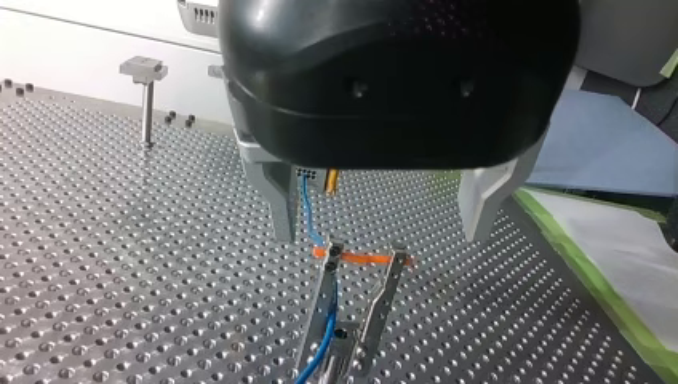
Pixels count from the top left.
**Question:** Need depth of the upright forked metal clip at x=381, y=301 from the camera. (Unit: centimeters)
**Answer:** 19.4 centimeters.

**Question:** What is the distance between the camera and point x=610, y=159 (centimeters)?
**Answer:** 100.7 centimeters.

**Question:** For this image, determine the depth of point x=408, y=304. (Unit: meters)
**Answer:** 0.449 meters.

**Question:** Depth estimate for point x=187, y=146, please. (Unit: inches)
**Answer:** 26.6 inches.

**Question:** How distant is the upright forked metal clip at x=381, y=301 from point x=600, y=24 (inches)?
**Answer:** 51.4 inches.

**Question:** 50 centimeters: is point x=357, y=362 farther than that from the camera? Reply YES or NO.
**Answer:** NO.

